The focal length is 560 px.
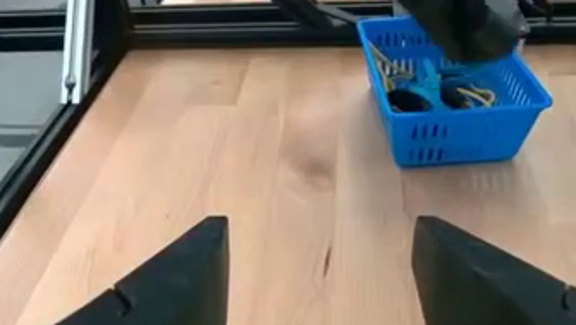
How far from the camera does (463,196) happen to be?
39.6 centimetres

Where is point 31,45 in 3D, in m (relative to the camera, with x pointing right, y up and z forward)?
(-0.288, 0.131, 0.617)

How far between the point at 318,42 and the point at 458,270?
0.51 metres

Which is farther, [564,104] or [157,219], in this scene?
[564,104]

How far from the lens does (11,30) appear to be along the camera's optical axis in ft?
2.05

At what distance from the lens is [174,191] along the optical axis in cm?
42.1

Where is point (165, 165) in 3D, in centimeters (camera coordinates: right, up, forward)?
(-9.8, -0.3, 44.6)

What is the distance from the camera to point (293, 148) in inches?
17.74

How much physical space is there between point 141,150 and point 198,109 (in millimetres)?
70

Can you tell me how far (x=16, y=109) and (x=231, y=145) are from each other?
1948 mm

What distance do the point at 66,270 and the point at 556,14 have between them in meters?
0.52

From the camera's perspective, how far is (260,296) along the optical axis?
340 mm

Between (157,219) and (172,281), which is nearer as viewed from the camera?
(172,281)

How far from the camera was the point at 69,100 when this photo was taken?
1.719ft

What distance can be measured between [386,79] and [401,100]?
0.06 m

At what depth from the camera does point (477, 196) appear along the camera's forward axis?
395 mm

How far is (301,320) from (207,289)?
256mm

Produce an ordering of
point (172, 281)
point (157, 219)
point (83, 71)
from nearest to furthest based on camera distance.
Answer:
point (172, 281) → point (157, 219) → point (83, 71)

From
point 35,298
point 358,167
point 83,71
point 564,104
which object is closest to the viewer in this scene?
point 35,298

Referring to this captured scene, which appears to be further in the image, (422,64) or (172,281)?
(422,64)

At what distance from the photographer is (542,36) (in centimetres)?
55.1

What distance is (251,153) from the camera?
450 mm

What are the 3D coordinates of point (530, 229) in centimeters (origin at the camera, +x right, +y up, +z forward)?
(15.8, -4.4, 36.9)
